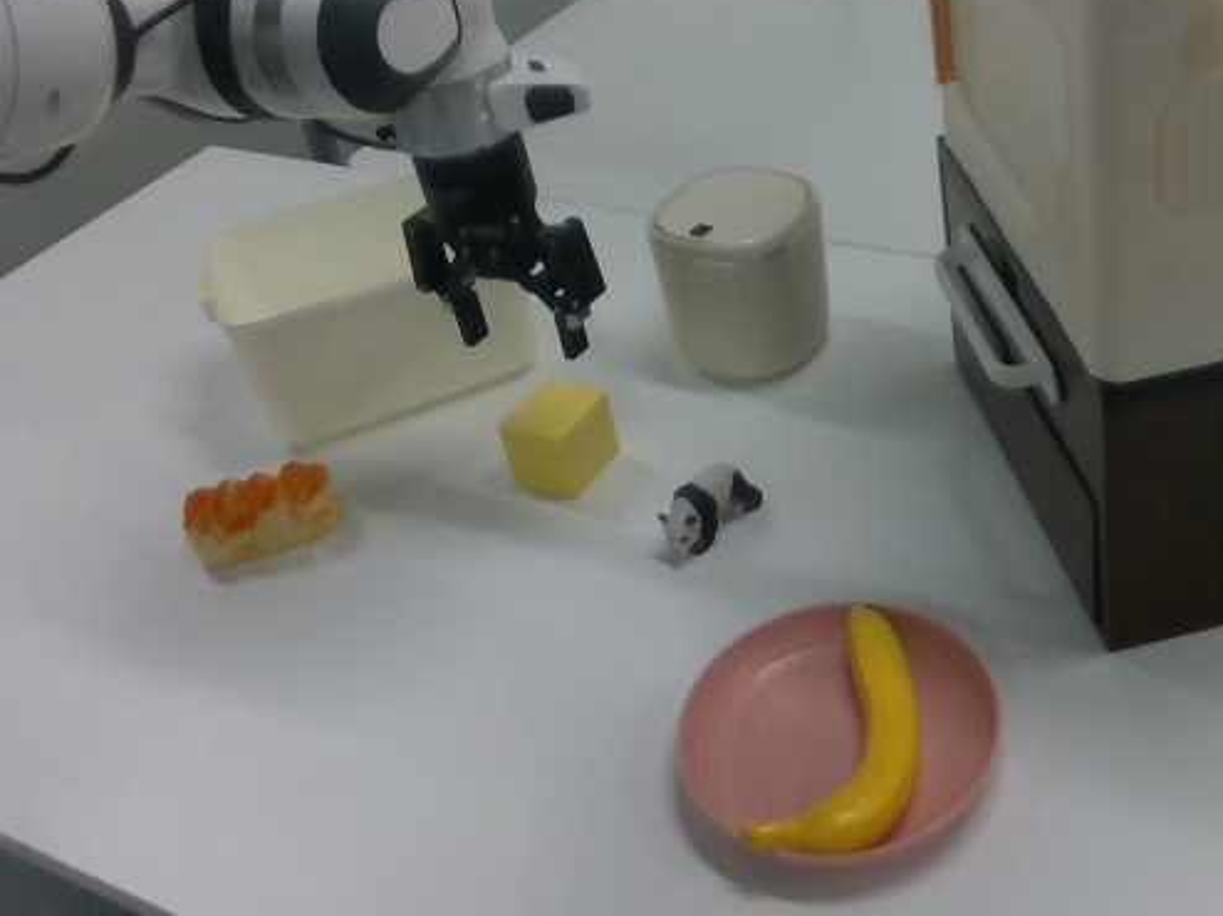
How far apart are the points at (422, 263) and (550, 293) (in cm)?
11.2
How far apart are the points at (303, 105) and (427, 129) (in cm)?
10.1
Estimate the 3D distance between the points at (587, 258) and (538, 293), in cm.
4.4
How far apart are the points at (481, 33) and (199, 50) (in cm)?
17.0
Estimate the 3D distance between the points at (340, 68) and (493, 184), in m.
0.165
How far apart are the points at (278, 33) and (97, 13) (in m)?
0.171
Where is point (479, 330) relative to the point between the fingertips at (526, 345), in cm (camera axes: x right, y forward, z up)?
-3.8, 1.9, 1.1
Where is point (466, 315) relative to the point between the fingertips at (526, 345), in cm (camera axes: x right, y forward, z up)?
-4.4, 0.5, 2.1
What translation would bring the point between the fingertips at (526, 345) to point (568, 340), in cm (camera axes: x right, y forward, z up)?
3.6, -3.9, 0.4
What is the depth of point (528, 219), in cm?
101.6
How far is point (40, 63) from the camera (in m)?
0.645
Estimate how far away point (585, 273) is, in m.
1.030
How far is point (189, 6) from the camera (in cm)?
87.1
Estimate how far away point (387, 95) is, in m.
0.870
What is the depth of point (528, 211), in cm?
101.5
